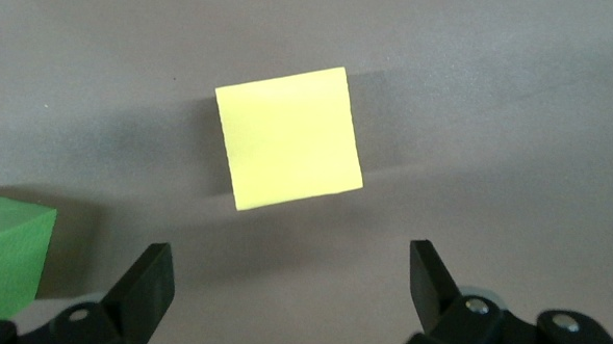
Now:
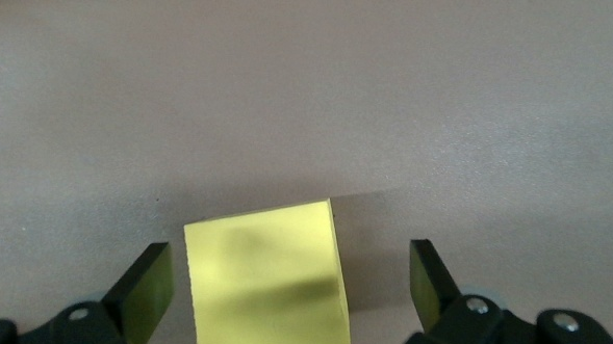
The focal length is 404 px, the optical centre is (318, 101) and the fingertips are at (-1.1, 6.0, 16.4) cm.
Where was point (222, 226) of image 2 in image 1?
[251, 89]
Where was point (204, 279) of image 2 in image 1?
[237, 132]
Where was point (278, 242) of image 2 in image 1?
[301, 105]
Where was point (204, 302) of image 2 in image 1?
[238, 153]
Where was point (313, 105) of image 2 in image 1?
out of view
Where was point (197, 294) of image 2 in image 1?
[231, 147]
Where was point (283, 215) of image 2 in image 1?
[305, 81]
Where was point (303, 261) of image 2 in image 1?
[322, 120]
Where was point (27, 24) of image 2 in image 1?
out of view
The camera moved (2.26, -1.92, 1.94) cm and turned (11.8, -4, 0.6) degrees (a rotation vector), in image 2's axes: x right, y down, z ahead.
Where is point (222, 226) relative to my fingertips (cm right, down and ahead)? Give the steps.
Same point in image 1: (251, 89)
Lens distortion: small
With the camera's turn undone = (251, 89) rotated by (-11.8, 4, -0.6) degrees = (279, 173)
Disparity in x = 279 − 222 = 57 px
Pixels from centre = 279 − 318 = -39 px
Depth = (focal length × move right − pixels from centre × move ahead) / disparity = (404 × 2.26 − (-39) × 1.94) / 57 = (913.04 − (-75.66)) / 57 = 988.7 / 57 = 17.3 cm
Right of the camera = (x − centre x) × depth / focal length = (222 − 318) × 17.3 / 404 = -4.1 cm
Down from the camera = (y − centre y) × depth / focal length = (226 − 101) × 17.3 / 404 = 5.4 cm
Offset = (right, down, depth) − fingertips = (-4.1, 5.4, 17.3) − (-1.1, 6.0, 16.4) = (-3.0, -0.6, 0.9) cm
Between the fingers? maybe
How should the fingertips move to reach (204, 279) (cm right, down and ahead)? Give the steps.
Same point in image 1: (237, 132)
Lens distortion: small
With the camera's turn undone = (237, 132) rotated by (-11.8, 4, -0.6) degrees = (264, 218)
Disparity in y = 218 − 279 = -61 px
Pixels from centre = 218 − 101 = 117 px
Depth = (focal length × move down − pixels from centre × move ahead) / disparity = (404 × (-1.92) − 117 × 1.94) / (-61) = (-775.68 − 226.98) / (-61) = -1002.66 / (-61) = 16.4 cm
Right of the camera = (x − centre x) × depth / focal length = (204 − 318) × 16.4 / 404 = -4.6 cm
Down from the camera = (y − centre y) × depth / focal length = (279 − 101) × 16.4 / 404 = 7.2 cm
Offset = (right, down, depth) − fingertips = (-4.6, 7.2, 16.4) − (-1.1, 6.0, 16.4) = (-3.5, 1.2, 0.0) cm
Between the fingers? maybe
